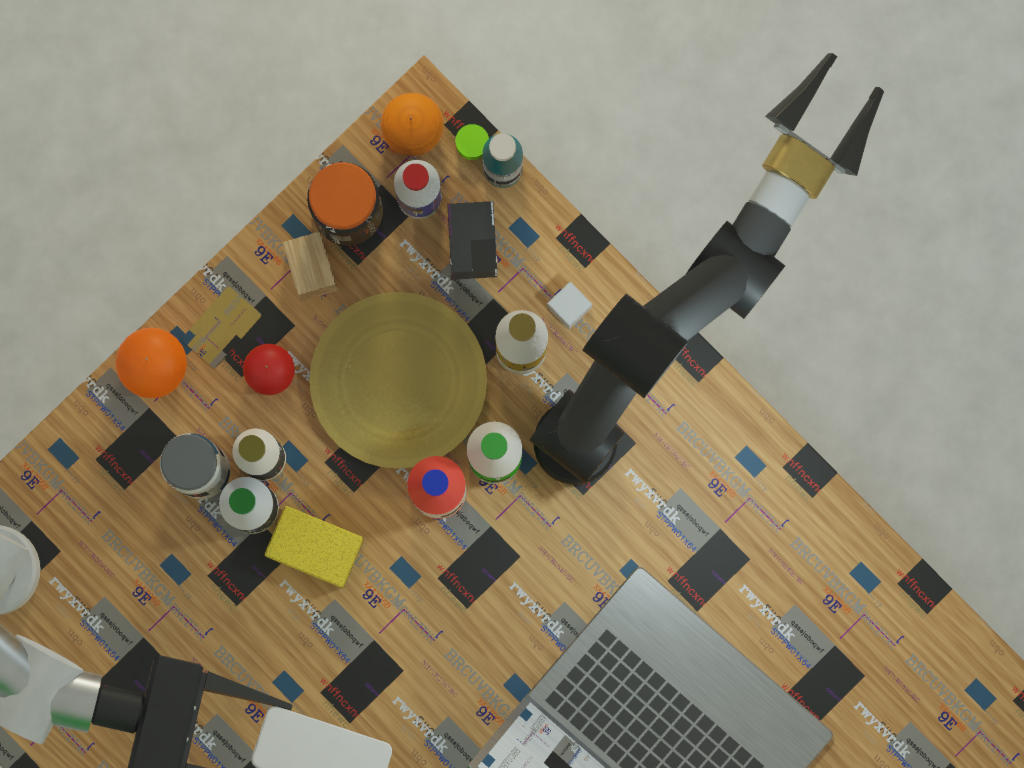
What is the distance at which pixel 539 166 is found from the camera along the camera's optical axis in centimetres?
420.4

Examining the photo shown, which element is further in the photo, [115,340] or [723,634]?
[115,340]

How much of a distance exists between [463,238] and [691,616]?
520mm

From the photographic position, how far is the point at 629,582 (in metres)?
3.33

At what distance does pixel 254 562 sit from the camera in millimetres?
3338

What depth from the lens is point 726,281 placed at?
3.02 metres

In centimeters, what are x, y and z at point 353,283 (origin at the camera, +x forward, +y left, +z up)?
(337.1, 19.0, 12.0)

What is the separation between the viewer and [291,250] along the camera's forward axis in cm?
331.8

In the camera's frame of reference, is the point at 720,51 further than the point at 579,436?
Yes

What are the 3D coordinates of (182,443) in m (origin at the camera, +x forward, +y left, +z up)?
(3.207, 0.375, -0.068)

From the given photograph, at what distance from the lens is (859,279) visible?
4.19 metres

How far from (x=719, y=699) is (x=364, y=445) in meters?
0.51

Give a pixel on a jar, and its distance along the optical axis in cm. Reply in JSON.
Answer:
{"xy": [345, 203], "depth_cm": 325.8}

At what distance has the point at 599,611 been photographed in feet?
10.90

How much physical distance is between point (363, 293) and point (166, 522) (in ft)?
1.18

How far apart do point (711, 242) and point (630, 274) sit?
0.32 metres

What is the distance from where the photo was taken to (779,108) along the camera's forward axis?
308.2cm
